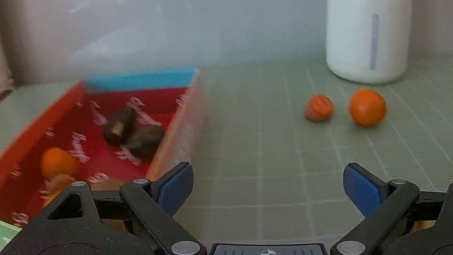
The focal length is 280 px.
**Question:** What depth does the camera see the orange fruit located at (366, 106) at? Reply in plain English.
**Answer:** The orange fruit located at (366, 106) lies at roughly 27.7 cm from the camera.

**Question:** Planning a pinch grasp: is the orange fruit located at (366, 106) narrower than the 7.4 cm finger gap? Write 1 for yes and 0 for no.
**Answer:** 1

